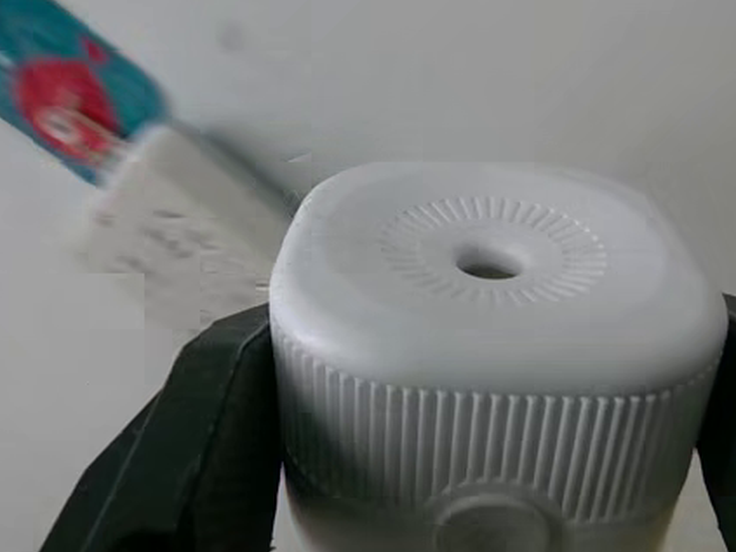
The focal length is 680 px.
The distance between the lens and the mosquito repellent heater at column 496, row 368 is 0.068 meters.
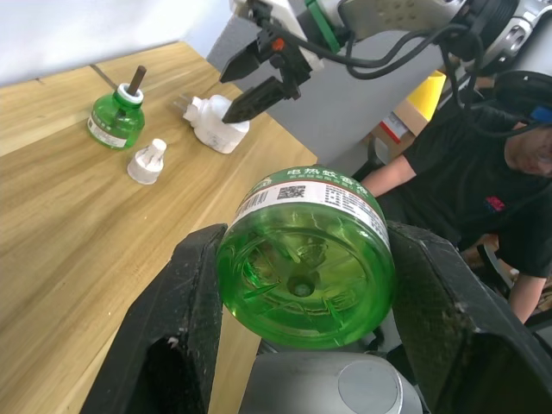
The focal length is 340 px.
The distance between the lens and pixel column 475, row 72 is 0.294 meters.
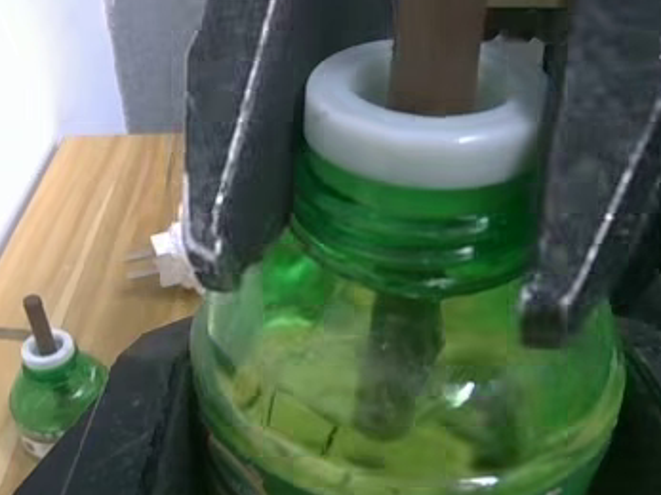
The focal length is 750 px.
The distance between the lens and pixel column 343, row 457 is 0.062 meters.
